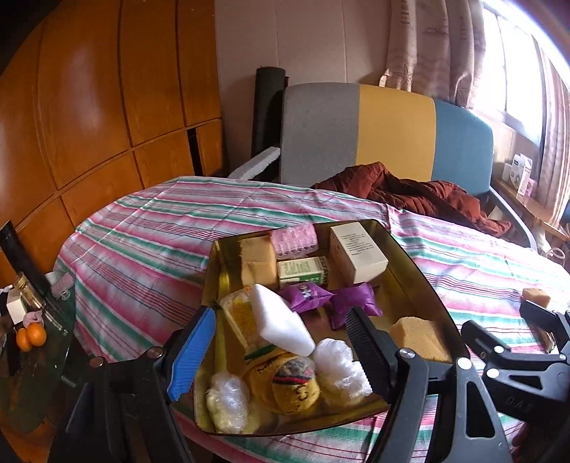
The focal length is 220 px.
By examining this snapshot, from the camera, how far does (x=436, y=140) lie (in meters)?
0.74

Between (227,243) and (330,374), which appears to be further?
(227,243)

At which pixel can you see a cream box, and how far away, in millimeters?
[356, 253], 293 millimeters

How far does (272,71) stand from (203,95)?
0.45 metres

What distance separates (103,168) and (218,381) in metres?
0.89

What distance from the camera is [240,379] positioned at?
0.19m

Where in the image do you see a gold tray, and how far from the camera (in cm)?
[407, 282], 28.2 cm

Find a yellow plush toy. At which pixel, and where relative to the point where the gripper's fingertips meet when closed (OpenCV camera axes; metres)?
[285,381], offset (0.004, 0.078, 0.032)

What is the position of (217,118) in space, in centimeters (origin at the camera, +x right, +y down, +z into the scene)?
(-41.9, -87.8, 124.0)

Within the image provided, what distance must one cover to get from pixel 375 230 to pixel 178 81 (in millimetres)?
1208

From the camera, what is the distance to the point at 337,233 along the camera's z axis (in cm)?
33.2

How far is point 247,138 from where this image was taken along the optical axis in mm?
1334

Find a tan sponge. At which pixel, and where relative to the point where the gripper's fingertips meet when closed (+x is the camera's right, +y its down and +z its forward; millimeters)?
[416,334], offset (149, 59, 62)

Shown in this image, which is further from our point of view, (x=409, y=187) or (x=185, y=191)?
(x=185, y=191)

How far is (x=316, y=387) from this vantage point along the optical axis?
0.533ft

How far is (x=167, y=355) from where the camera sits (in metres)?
0.07

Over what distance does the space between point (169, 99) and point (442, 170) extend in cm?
140.1

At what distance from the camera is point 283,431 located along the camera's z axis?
0.542 ft

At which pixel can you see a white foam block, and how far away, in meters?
(281, 323), 0.195 meters

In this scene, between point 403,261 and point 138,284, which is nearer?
point 403,261

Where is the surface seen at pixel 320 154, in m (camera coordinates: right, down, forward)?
(0.197, -0.463, 0.997)

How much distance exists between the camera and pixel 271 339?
0.593 ft
